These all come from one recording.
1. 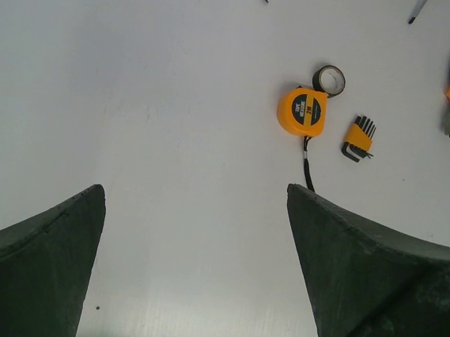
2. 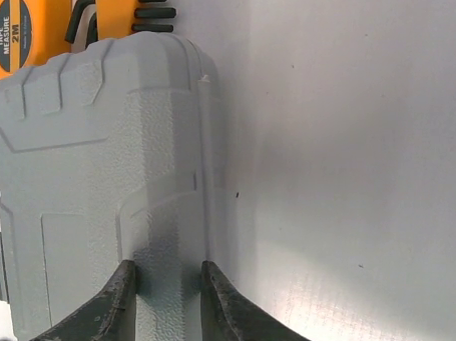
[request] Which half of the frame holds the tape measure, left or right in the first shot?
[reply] Right
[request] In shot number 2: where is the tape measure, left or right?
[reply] Left
